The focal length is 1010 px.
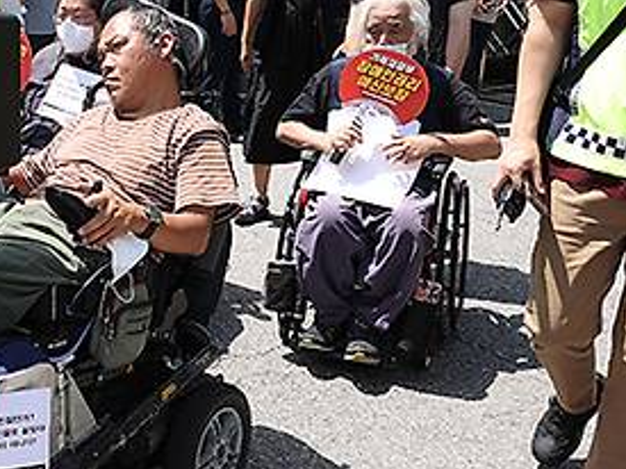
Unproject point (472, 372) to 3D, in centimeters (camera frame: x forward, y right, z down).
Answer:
(401, 59, 51)

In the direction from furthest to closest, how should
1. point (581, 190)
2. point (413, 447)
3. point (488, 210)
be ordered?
point (488, 210) > point (413, 447) > point (581, 190)

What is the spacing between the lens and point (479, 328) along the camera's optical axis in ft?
14.5

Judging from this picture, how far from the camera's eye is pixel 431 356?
4038 millimetres

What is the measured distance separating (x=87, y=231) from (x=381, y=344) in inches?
68.2

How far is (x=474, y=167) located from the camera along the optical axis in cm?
706

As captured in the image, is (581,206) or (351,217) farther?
(351,217)

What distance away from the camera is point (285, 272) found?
3896mm

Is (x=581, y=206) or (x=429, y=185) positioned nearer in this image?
(x=581, y=206)

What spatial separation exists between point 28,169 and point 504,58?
287 inches

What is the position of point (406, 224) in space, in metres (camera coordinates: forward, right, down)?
(3.72, 0.33, -0.04)

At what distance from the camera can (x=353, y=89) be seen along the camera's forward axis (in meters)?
3.87

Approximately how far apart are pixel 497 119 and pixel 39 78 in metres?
5.15

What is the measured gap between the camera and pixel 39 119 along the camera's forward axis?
153 inches

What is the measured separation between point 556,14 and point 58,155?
146 cm

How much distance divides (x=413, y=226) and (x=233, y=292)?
48.1 inches

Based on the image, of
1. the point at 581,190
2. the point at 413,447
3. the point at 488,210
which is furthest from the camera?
the point at 488,210

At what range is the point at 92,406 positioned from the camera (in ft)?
8.46

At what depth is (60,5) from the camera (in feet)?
13.7

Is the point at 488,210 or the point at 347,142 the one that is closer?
the point at 347,142

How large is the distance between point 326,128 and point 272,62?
1198 millimetres

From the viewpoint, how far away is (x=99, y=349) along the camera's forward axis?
253 cm

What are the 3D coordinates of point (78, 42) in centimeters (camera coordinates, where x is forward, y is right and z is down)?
(403, -96, -79)
